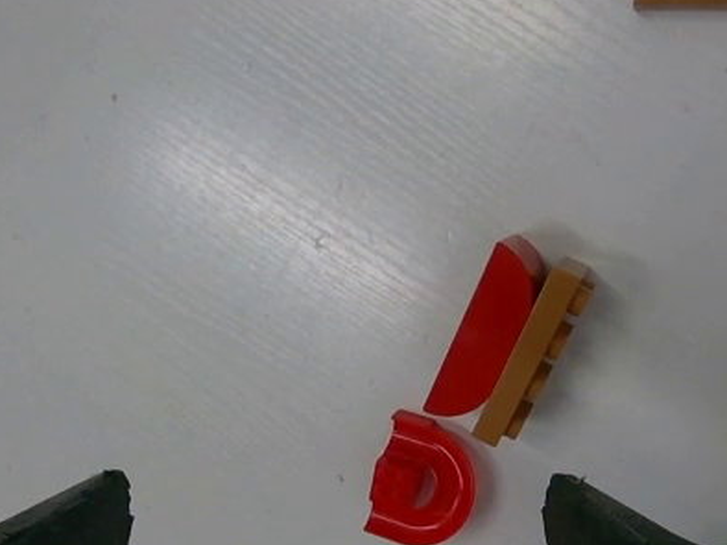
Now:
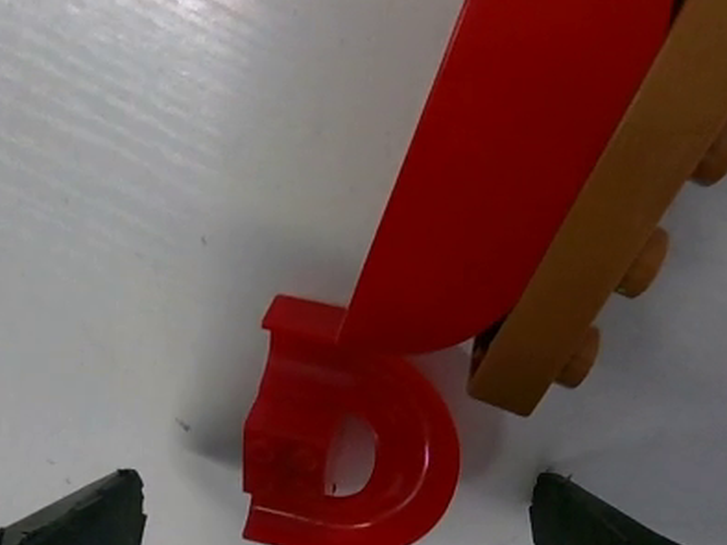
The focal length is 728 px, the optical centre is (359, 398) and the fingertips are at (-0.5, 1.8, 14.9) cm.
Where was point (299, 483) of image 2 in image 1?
[397, 500]
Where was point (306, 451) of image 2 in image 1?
[402, 481]
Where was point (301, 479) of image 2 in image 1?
[398, 498]
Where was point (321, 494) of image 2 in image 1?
[407, 505]
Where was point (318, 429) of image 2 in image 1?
[410, 468]
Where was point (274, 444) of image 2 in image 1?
[389, 473]
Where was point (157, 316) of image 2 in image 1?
[341, 416]
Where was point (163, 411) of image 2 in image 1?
[331, 470]
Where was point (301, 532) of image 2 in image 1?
[394, 530]
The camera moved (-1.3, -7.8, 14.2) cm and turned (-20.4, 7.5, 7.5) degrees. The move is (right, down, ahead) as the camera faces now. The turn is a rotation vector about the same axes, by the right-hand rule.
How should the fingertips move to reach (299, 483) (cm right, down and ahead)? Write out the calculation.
Same point in image 1: (397, 500)
Lens distortion: small
Corrected for the turn = (397, 500) rotated by (20.4, -7.5, -7.5) degrees = (297, 238)
Parallax in y = 238 − 483 = -245 px
Pixels from centre = 238 − 398 = -160 px
Depth = (focal length × move down − pixels from centre × move ahead) / parallax = (728 × (-7.8) − (-160) × 14.2) / (-245) = (-5678.4 − (-2272)) / (-245) = -3406.4 / (-245) = 13.9 cm
Right of the camera = (x − centre x) × depth / focal length = (299 − 359) × 13.9 / 728 = -1.1 cm
Down from the camera = (y − centre y) × depth / focal length = (483 − 398) × 13.9 / 728 = 1.6 cm
Offset = (right, down, depth) − fingertips = (-1.1, 1.6, 13.9) − (-0.5, 1.8, 14.9) = (-0.6, -0.2, -1.0) cm
Between the fingers? yes
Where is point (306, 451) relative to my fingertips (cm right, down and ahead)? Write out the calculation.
Same point in image 1: (402, 481)
Lens distortion: small
Corrected for the turn = (402, 481) rotated by (20.4, -7.5, -7.5) degrees = (299, 218)
Parallax in y = 218 − 451 = -233 px
Pixels from centre = 218 − 398 = -180 px
Depth = (focal length × move down − pixels from centre × move ahead) / parallax = (728 × (-7.8) − (-180) × 14.2) / (-233) = (-5678.4 − (-2556)) / (-233) = -3122.4 / (-233) = 13.4 cm
Right of the camera = (x − centre x) × depth / focal length = (306 − 359) × 13.4 / 728 = -1.0 cm
Down from the camera = (y − centre y) × depth / focal length = (451 − 398) × 13.4 / 728 = 1.0 cm
Offset = (right, down, depth) − fingertips = (-1.0, 1.0, 13.4) − (-0.5, 1.8, 14.9) = (-0.5, -0.8, -1.5) cm
Between the fingers? maybe
